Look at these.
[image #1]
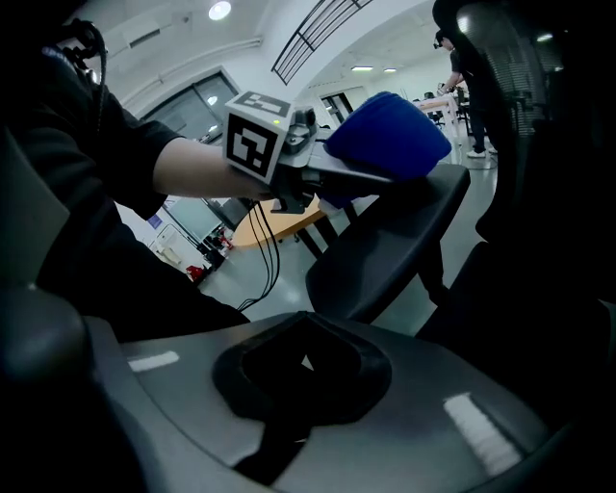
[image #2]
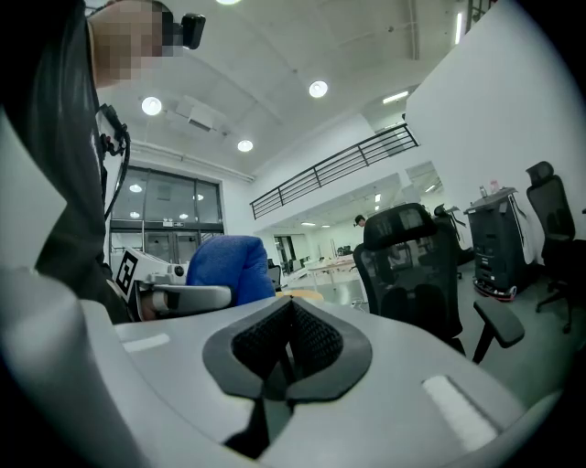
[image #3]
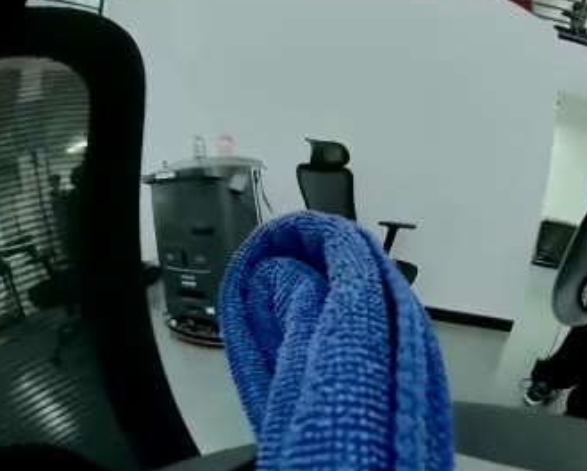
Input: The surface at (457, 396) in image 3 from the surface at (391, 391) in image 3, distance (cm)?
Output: about 140 cm
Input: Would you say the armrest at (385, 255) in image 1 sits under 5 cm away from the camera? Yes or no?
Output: no
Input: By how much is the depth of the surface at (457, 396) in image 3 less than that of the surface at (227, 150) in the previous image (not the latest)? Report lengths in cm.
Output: 354 cm
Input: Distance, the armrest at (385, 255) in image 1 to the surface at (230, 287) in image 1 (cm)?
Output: about 251 cm
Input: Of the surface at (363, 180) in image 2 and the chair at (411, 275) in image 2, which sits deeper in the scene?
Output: the surface at (363, 180) in image 2
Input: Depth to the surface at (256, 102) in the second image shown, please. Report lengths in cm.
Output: about 320 cm
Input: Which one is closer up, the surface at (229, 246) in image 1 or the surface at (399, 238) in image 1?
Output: the surface at (399, 238) in image 1
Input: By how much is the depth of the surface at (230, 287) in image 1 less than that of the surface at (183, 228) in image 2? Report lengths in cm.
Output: 135 cm
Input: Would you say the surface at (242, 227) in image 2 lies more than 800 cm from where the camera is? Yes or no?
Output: no
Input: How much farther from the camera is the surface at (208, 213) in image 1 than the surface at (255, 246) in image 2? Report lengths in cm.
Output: 318 cm
